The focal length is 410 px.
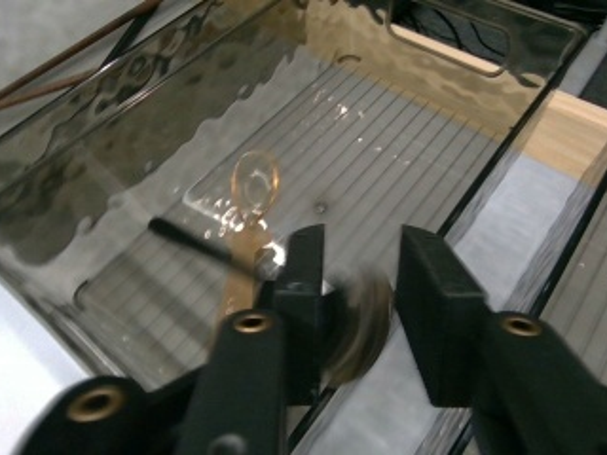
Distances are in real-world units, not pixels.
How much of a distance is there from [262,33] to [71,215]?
0.465ft

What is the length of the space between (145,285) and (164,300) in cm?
1.5

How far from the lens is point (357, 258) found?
0.226 metres

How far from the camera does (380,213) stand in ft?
0.785

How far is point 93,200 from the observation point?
0.684 ft

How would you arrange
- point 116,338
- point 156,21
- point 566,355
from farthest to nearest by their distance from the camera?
point 156,21 → point 116,338 → point 566,355

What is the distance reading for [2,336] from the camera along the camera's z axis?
22.1 centimetres

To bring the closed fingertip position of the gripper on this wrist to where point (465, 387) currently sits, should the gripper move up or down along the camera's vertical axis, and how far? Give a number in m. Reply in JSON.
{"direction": "down", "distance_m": 0.024}

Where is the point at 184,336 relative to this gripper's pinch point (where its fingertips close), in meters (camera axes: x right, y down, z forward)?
(-0.074, 0.049, 0.101)

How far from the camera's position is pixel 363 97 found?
0.290 metres

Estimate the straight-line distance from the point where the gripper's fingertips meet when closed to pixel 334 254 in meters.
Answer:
0.116

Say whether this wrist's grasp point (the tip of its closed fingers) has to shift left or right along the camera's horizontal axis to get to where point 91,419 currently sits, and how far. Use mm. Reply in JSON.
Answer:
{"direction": "left", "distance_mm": 42}

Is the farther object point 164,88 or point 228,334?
point 164,88

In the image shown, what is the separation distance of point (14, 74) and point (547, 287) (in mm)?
376

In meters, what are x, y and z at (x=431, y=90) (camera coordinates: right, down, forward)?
(0.089, -0.095, 0.281)

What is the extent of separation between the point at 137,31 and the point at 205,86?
176 millimetres

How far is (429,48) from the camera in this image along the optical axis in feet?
0.882

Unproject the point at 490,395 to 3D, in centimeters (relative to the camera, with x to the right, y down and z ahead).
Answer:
(3.1, 2.8, 6.7)

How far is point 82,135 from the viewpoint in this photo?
0.187 m

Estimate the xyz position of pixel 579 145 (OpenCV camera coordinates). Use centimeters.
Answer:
(17.7, -5.3, 25.5)

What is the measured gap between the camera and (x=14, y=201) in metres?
0.177

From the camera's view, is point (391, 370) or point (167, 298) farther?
point (167, 298)

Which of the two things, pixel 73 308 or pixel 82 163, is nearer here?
pixel 82 163

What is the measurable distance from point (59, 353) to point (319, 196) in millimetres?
162

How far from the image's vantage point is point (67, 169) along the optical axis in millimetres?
188

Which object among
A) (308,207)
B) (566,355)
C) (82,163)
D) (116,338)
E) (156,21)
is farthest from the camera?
(156,21)

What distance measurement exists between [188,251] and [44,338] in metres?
0.085
